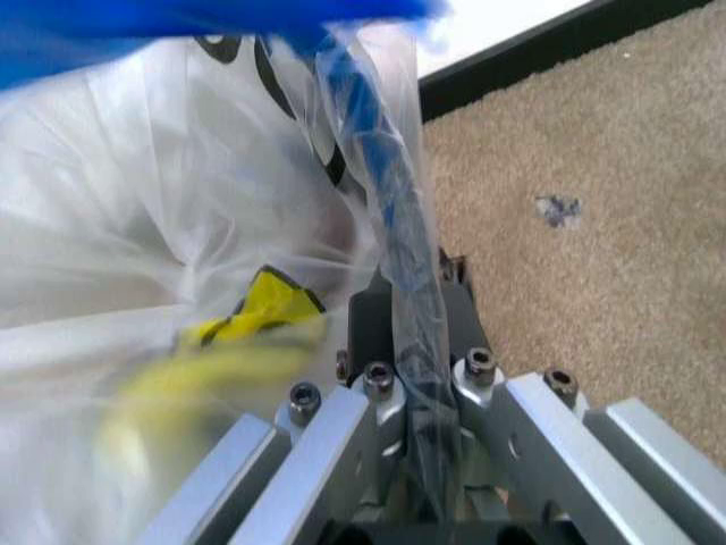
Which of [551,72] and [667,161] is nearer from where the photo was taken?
[667,161]

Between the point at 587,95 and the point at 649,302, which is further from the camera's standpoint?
the point at 587,95

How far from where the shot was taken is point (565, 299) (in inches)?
13.84

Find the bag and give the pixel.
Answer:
[136, 227]

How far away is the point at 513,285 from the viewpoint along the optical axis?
373 millimetres

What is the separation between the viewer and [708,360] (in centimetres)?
29.6

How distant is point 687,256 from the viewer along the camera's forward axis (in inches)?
13.01

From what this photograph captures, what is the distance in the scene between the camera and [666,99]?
39.5cm

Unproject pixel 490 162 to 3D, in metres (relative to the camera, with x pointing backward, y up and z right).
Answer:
(-0.436, 0.100, 0.156)

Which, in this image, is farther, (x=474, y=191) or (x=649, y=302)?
(x=474, y=191)

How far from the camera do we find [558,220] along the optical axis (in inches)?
15.09

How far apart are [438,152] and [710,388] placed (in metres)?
0.311

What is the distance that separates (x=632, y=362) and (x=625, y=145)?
0.186 meters

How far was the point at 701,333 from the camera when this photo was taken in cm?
30.4

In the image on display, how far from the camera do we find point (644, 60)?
0.420 metres

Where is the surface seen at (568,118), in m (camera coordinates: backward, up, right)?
(-0.424, 0.137, 0.243)

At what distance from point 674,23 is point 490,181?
0.844ft

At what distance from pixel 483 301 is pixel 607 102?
0.233m
